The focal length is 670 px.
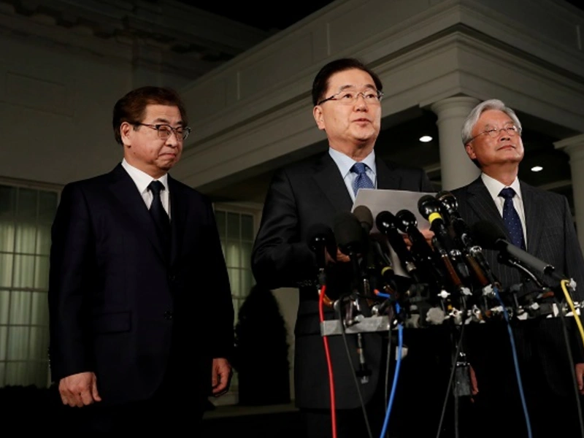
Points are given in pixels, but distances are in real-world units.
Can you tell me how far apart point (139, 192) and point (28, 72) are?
8.27m

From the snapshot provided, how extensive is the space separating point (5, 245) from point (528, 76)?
695cm

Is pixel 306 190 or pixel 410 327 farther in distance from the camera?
pixel 306 190

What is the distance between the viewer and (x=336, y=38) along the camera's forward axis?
769cm

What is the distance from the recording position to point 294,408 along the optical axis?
29.7 feet

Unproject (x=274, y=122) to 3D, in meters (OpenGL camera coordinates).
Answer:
(-0.23, 1.23, -8.59)

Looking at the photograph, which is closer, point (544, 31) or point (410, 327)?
point (410, 327)

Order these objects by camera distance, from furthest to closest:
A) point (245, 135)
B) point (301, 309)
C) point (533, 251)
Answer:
point (245, 135) > point (533, 251) > point (301, 309)

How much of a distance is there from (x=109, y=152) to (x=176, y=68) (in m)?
1.85

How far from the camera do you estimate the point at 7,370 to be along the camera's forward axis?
8.96m

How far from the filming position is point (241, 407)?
9.79 metres

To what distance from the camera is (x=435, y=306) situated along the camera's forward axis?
1.39m

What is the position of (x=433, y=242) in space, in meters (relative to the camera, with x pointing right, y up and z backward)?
(0.32, -0.05, -1.50)

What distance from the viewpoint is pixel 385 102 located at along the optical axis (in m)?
7.08

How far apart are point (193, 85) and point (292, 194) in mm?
8448

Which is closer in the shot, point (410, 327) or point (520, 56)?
point (410, 327)

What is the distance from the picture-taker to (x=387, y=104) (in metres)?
7.06

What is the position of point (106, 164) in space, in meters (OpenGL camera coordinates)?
(-2.77, 0.81, -10.14)

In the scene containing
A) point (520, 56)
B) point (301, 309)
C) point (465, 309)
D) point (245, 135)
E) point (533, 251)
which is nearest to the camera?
point (465, 309)

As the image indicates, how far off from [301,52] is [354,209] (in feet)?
22.7

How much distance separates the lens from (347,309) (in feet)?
4.72

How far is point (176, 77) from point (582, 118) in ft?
20.7

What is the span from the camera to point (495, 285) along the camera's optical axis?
1415 millimetres
